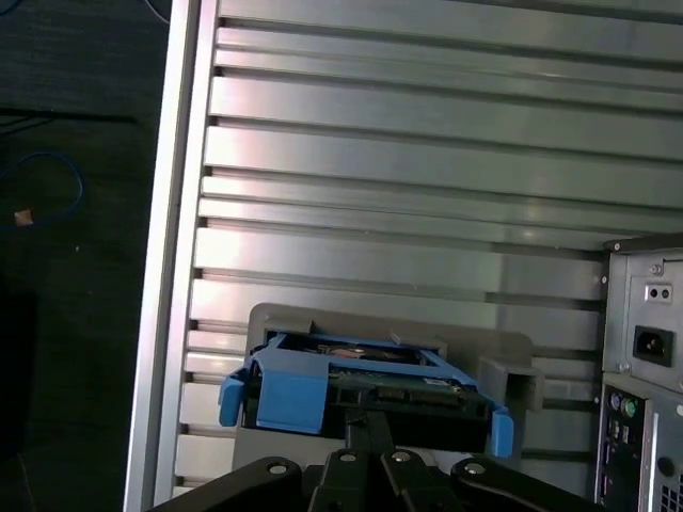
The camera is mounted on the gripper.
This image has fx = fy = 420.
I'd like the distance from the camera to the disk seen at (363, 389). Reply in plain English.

About 17.1 centimeters from the camera.

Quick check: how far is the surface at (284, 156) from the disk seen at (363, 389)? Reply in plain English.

Roughly 21.4 centimeters in a straight line.

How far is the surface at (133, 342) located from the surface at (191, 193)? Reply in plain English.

Just about 95.5 centimeters.

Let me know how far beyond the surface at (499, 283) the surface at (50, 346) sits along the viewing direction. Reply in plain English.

The surface at (50, 346) is farther by 79.0 centimeters.

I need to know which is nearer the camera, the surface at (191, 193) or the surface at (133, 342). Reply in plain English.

the surface at (191, 193)

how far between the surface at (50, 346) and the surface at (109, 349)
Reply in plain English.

Around 15.7 centimeters, point to point.

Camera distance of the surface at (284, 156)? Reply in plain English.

Approximately 32.9 centimeters.

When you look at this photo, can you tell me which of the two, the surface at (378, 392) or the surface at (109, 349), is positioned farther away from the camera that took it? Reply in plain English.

The surface at (109, 349) is the more distant one.

